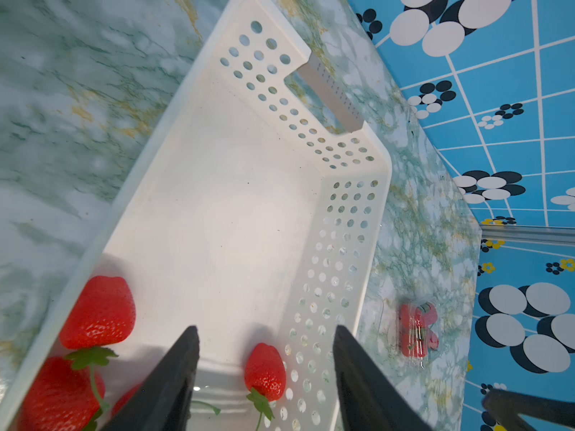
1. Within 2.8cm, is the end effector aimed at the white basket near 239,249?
no
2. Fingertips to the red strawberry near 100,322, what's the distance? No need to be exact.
12cm
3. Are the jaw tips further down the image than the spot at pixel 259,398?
no
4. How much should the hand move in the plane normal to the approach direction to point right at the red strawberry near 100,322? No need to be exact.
10cm to the left, then 4cm down
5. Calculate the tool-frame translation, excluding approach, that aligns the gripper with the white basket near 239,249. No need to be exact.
2cm to the left, then 6cm down
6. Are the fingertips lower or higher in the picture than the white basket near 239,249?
lower
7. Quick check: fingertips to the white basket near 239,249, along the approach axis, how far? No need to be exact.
14cm
